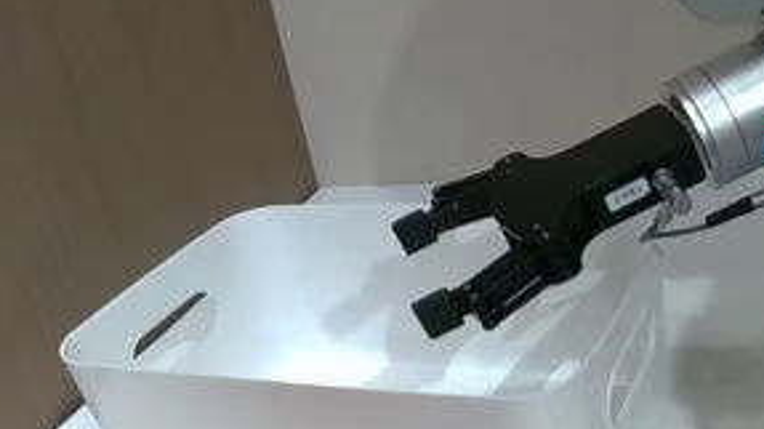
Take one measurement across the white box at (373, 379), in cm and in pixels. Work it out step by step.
True size ≈ 32.9 cm
Edges: (72, 333), (661, 423)
Apparent size = √((661 - 72)² + (423 - 333)²) = 596 px
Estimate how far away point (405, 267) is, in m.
0.681
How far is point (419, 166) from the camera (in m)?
0.987
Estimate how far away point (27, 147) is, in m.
0.694
